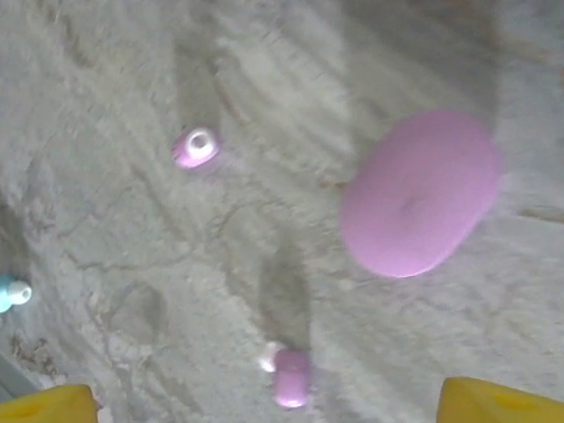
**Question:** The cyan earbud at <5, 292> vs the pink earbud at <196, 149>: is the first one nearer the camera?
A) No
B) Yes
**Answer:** A

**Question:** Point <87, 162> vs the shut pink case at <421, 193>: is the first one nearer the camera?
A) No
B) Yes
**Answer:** A

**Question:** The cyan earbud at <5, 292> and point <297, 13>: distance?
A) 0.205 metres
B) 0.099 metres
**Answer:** A

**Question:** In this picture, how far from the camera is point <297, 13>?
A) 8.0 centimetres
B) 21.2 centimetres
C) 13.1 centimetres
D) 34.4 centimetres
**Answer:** B

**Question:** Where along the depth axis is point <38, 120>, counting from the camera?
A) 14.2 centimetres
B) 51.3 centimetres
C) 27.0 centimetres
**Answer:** C

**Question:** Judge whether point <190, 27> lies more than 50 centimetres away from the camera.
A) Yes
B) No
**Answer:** B

